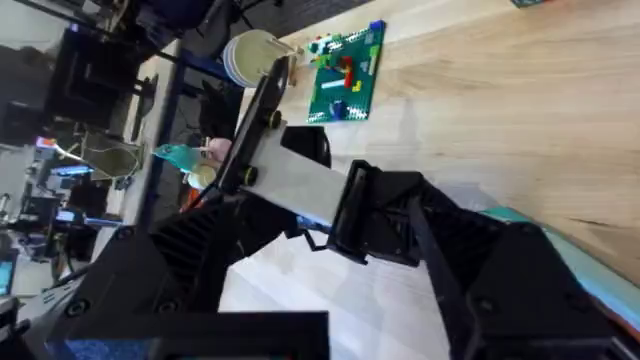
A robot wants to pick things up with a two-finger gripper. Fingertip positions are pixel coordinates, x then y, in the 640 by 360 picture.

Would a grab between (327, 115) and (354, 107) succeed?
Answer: Yes

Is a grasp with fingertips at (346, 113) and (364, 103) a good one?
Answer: No

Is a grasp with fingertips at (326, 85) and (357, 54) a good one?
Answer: No

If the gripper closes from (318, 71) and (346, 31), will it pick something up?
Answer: Yes

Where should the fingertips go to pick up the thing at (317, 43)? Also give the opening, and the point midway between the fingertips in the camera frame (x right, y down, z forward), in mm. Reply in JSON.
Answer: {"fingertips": [[325, 76], [349, 32]], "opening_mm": 85, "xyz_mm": [23, -213, 650]}

